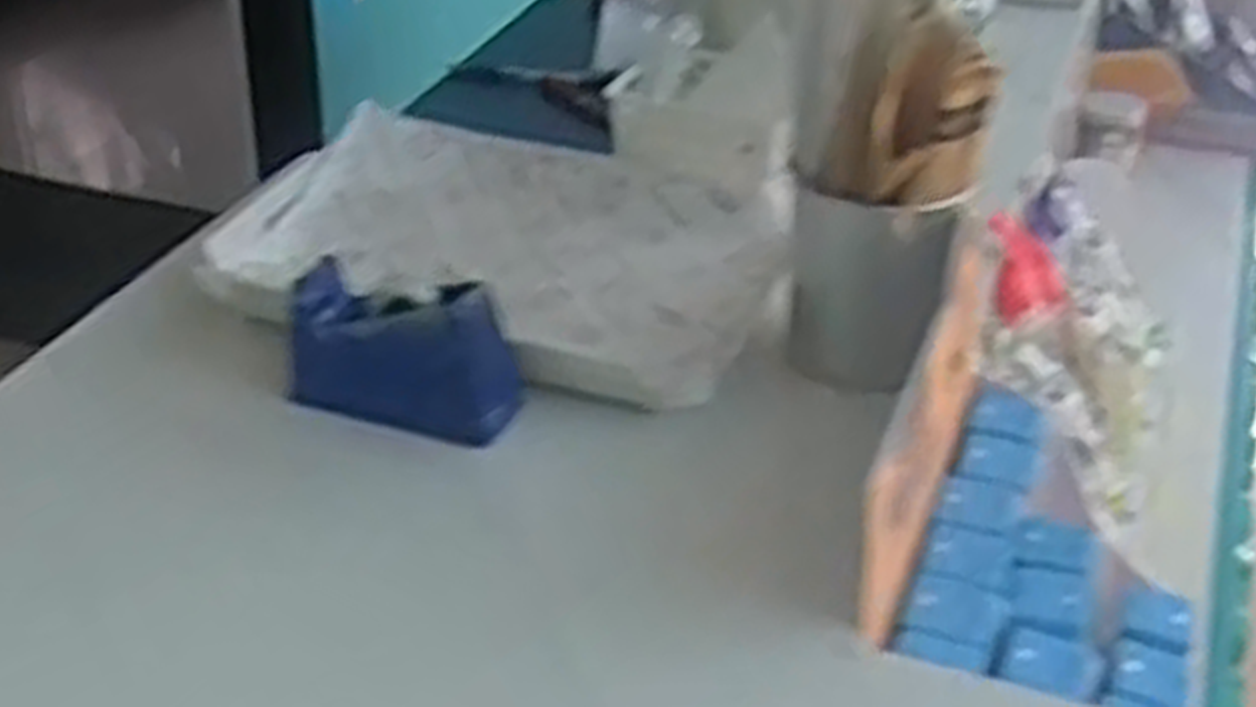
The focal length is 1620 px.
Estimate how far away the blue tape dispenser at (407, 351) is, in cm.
99.3
